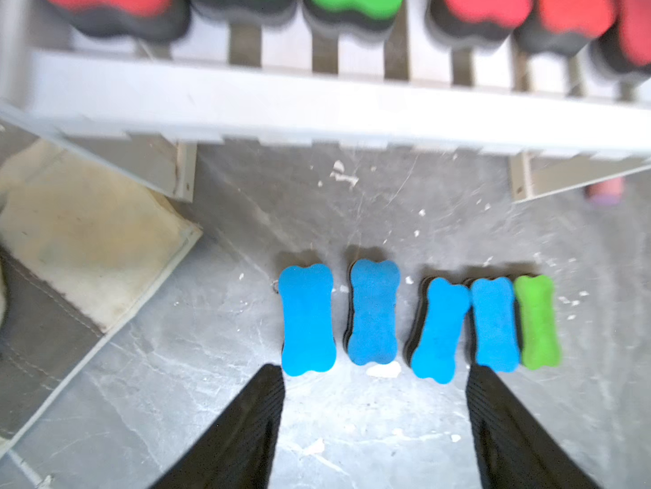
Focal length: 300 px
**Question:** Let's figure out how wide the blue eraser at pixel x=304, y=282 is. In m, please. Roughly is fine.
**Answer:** Something like 0.03 m.

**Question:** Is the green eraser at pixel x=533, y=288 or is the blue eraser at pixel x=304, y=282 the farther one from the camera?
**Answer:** The green eraser is the farther one.

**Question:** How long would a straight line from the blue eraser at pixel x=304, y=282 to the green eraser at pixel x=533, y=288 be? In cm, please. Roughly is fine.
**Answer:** Estimated: 19 cm.

